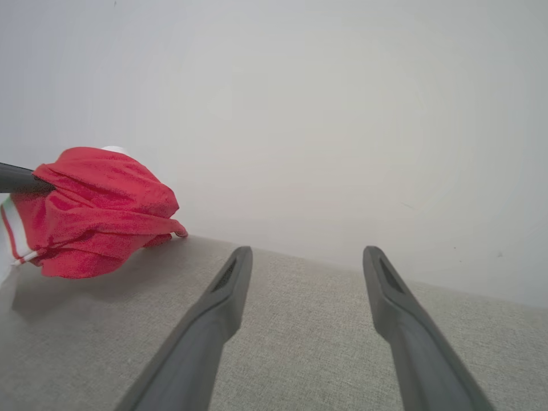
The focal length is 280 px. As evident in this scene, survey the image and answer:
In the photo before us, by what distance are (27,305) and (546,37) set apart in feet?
2.111

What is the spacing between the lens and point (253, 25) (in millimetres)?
404

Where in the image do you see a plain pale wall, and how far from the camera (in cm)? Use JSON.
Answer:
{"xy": [339, 114], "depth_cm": 40.4}

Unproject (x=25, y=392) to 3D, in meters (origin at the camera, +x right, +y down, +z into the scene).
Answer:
(-0.192, 0.145, 0.226)

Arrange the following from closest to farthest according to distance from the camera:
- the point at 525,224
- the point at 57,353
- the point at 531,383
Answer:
the point at 531,383 → the point at 57,353 → the point at 525,224

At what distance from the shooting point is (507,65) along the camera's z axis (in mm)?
298

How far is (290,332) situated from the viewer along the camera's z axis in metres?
0.249

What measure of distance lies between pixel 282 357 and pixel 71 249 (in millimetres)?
198

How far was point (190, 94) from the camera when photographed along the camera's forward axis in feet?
1.631

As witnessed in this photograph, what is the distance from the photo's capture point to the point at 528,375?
0.190 m

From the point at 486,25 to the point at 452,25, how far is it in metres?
0.036

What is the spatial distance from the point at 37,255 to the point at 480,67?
0.495 m

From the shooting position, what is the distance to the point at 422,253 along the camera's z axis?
431 mm

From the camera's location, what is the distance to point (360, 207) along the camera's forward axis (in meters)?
0.448

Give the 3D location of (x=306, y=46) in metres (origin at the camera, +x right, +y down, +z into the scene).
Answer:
(0.045, -0.220, 0.386)

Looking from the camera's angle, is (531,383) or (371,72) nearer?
(531,383)

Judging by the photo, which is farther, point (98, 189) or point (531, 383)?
point (98, 189)

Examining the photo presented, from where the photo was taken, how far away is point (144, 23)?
47.5 cm
